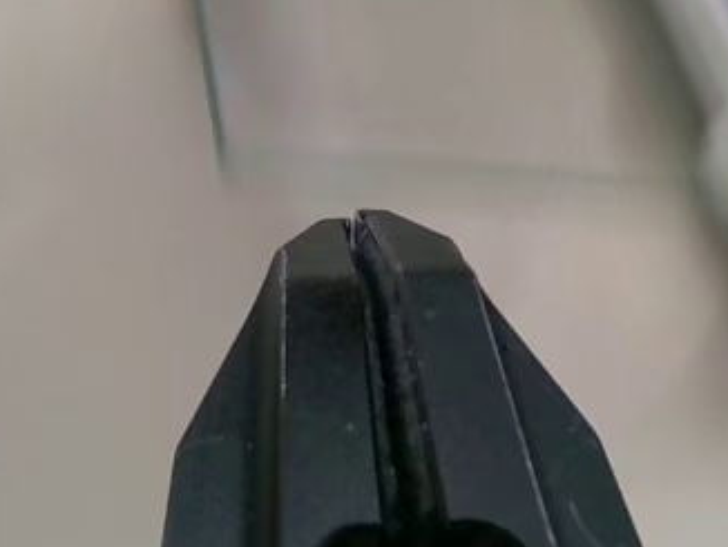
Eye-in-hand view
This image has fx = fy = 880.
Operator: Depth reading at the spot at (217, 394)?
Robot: Around 2.8in.
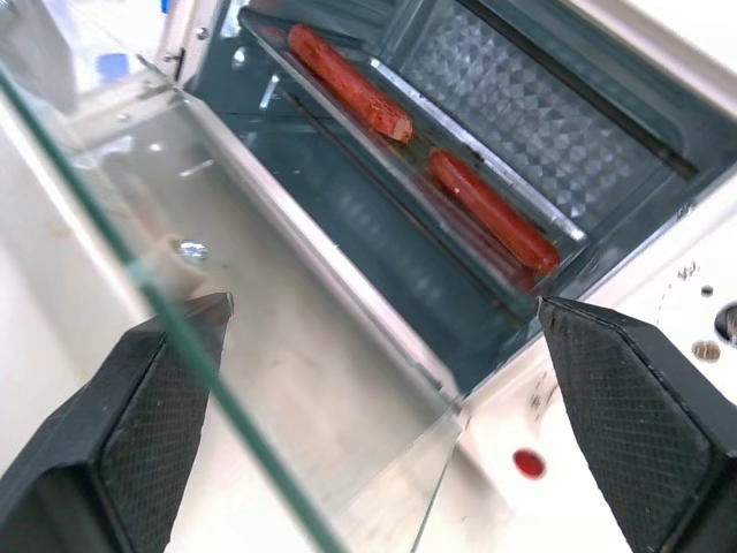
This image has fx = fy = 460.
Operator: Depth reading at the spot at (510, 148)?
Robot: Around 12.9in.
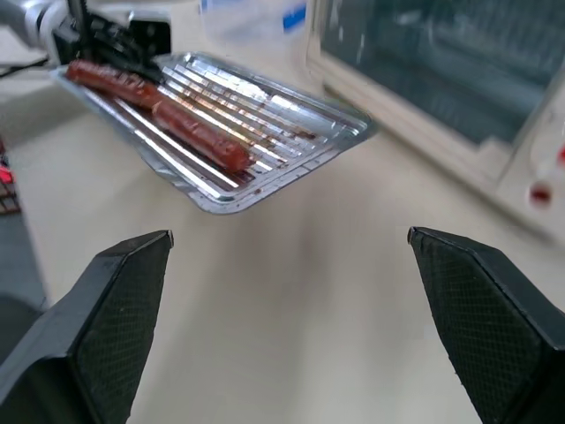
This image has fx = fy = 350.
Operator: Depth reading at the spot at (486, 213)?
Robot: Around 11.9in.
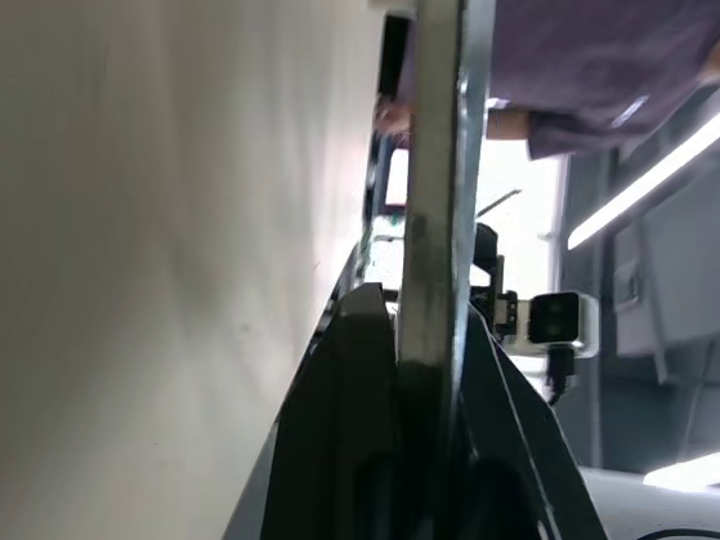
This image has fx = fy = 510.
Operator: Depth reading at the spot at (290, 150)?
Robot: Around 8.7in.
